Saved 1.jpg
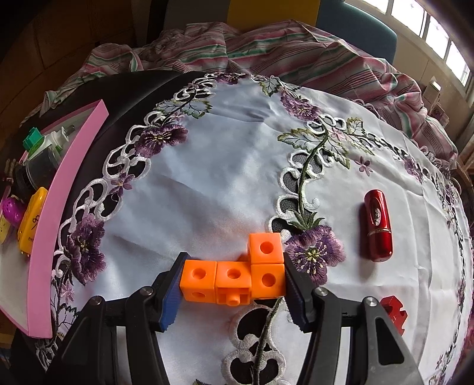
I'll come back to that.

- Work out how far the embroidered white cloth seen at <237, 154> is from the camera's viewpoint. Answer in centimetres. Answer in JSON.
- {"value_cm": 17.2}
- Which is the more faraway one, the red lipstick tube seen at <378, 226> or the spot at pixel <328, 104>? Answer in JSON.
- {"value": "spot at pixel <328, 104>"}
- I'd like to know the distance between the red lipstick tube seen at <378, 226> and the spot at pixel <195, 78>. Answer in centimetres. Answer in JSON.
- {"value_cm": 34.6}
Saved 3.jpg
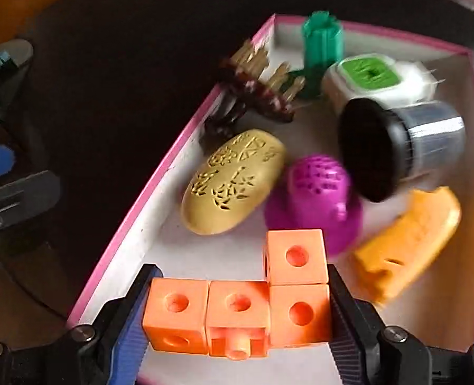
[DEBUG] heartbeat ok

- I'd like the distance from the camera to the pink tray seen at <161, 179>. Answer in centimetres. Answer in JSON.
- {"value_cm": 19.1}
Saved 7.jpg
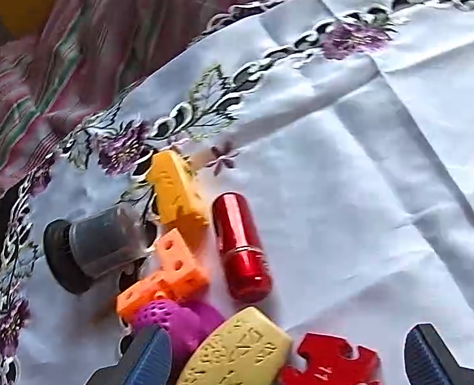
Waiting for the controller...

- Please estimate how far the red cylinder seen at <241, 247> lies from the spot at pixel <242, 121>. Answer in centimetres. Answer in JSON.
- {"value_cm": 12.6}
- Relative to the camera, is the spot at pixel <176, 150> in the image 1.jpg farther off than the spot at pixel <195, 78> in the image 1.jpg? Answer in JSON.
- {"value": false}
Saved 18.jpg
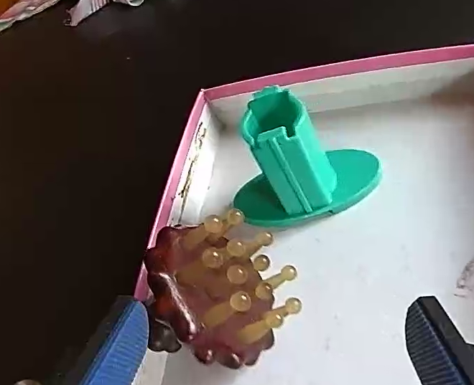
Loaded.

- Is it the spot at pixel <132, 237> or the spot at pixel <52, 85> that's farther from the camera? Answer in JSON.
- {"value": "spot at pixel <52, 85>"}
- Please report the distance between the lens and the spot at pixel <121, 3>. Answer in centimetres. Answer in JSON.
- {"value_cm": 50.2}
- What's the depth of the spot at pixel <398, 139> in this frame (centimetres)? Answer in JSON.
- {"value_cm": 21.8}
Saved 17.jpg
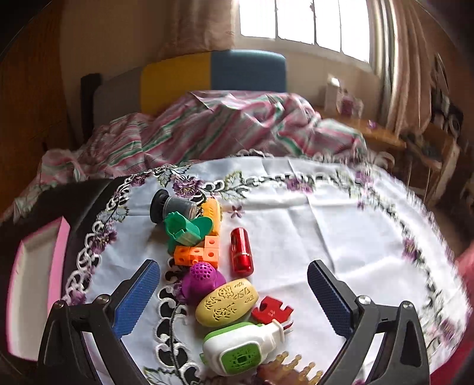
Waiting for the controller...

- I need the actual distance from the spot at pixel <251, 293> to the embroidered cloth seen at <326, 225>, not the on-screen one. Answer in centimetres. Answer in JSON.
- {"value_cm": 18.0}
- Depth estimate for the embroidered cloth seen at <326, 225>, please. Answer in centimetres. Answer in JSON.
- {"value_cm": 28.2}
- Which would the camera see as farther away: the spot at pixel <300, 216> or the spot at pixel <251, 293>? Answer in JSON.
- {"value": "spot at pixel <300, 216>"}
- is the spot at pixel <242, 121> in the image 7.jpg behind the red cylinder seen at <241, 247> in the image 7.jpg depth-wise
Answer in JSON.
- {"value": true}
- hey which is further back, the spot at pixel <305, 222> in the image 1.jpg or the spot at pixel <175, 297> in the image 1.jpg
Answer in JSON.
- {"value": "spot at pixel <305, 222> in the image 1.jpg"}
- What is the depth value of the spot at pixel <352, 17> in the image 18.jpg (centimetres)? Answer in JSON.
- {"value_cm": 30.7}
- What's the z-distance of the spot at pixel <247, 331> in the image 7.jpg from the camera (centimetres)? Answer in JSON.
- {"value_cm": 19.0}
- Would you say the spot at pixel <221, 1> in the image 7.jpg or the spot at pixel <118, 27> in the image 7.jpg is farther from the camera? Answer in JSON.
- {"value": "spot at pixel <118, 27> in the image 7.jpg"}
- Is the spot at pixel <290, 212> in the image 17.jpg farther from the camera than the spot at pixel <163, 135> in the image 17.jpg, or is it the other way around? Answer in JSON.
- {"value": "spot at pixel <163, 135> in the image 17.jpg"}
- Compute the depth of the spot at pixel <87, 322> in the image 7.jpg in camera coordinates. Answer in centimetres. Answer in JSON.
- {"value_cm": 27.8}
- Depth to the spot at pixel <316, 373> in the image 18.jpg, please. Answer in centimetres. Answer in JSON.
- {"value_cm": 17.0}
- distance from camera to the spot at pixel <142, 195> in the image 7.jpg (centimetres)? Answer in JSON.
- {"value_cm": 32.7}
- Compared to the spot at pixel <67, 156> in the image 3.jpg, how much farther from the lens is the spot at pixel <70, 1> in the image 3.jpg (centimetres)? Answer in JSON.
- {"value_cm": 31.3}
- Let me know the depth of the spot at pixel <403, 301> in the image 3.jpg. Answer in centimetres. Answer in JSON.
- {"value_cm": 14.8}
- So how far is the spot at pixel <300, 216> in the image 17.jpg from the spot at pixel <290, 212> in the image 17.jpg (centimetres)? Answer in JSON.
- {"value_cm": 1.9}
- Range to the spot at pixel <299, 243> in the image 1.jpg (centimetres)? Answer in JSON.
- {"value_cm": 13.4}
